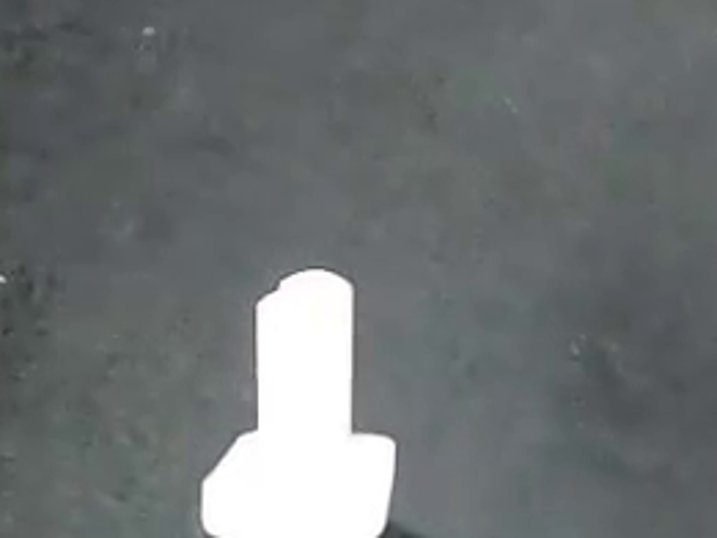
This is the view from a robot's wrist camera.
Question: Camera-to-surface at <394, 396> range? (in mm) A rough figure will do. Leave out the unit.
Answer: 211

Question: Camera-to-surface at <693, 108> range? (in mm) A rough figure will do. Leave out the unit.
Answer: 215

Question: Camera-to-surface at <418, 426> range? (in mm) A rough figure will do. Leave out the unit.
Answer: 211

Question: Camera-to-surface at <111, 371> range? (in mm) A rough figure will do. Leave out the unit.
Answer: 204

